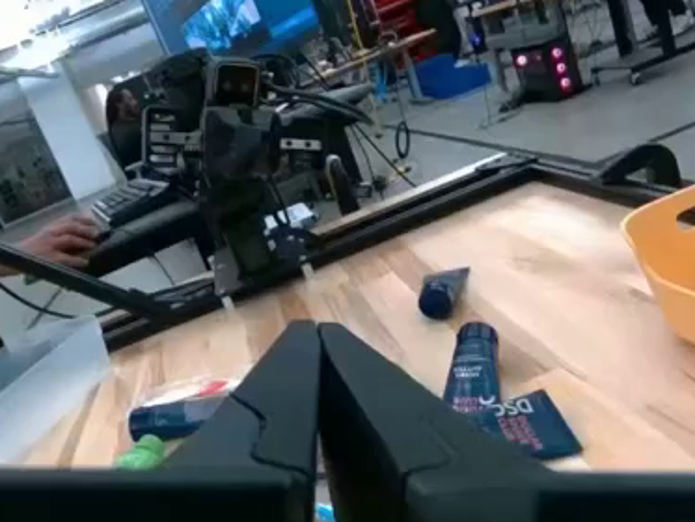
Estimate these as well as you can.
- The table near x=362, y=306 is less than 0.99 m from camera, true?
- Yes
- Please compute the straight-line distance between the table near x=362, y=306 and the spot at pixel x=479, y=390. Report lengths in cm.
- ~23.1 cm
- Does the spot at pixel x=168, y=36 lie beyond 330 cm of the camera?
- No
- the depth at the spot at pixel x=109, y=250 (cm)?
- ~108.8 cm
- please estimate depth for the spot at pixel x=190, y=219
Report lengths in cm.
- ~114.4 cm
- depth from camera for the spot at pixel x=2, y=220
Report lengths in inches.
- ~192.6 in
